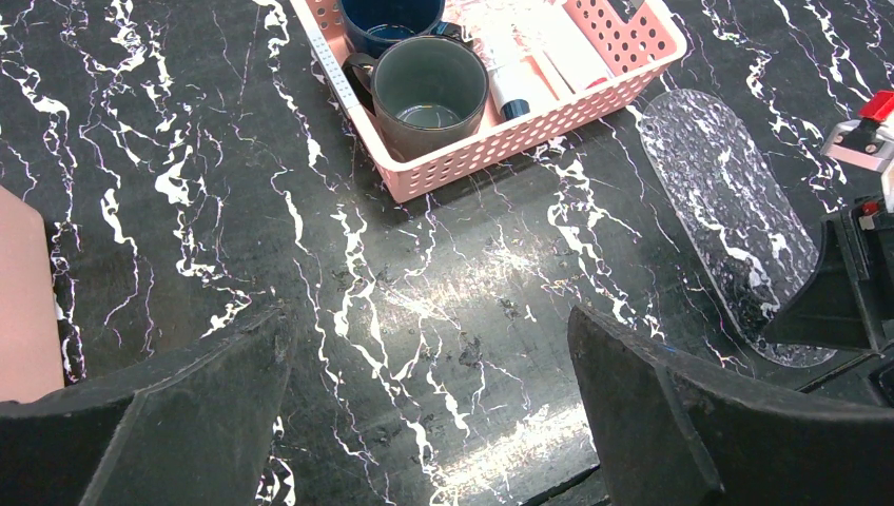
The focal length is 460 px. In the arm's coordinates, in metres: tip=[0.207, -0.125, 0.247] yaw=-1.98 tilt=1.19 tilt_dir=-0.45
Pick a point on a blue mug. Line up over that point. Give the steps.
Blue mug: pixel (383, 21)
Going straight down, the gripper lands at: (404, 368)
Error right in the image ≈ -0.030 m
Error up in the image ≈ 0.320 m
Image right, in the arm's axes = (cos(yaw), sin(yaw)) = (cos(-1.98), sin(-1.98)) = (-0.398, -0.917)
Image up, in the arm's axes = (-sin(yaw), cos(yaw)) = (0.917, -0.398)
Move = error right × image right + error up × image up = -0.030 × (-0.398, -0.917) + 0.320 × (0.917, -0.398) = (0.305, -0.100) m
Target = tip + move = (0.207, -0.125) + (0.305, -0.100) = (0.512, -0.225) m
Length of the move = √(0.305² + (-0.100)²) = 0.321 m
Lined up before the move (within 0.02 m)? 0.321 ≥ 0.02, so no
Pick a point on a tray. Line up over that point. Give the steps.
Tray: pixel (641, 44)
Going straight down, the gripper lands at: (404, 368)
Error right in the image ≈ 0.214 m
Error up in the image ≈ 0.295 m
Image right, in the arm's axes = (cos(yaw), sin(yaw)) = (cos(-1.98), sin(-1.98)) = (-0.398, -0.917)
Image up, in the arm's axes = (-sin(yaw), cos(yaw)) = (0.917, -0.398)
Move = error right × image right + error up × image up = 0.214 × (-0.398, -0.917) + 0.295 × (0.917, -0.398) = (0.185, -0.314) m
Target = tip + move = (0.207, -0.125) + (0.185, -0.314) = (0.392, -0.439) m
Length of the move = √(0.185² + (-0.314)²) = 0.364 m
Lined up before the move (within 0.02 m)? 0.364 ≥ 0.02, so no
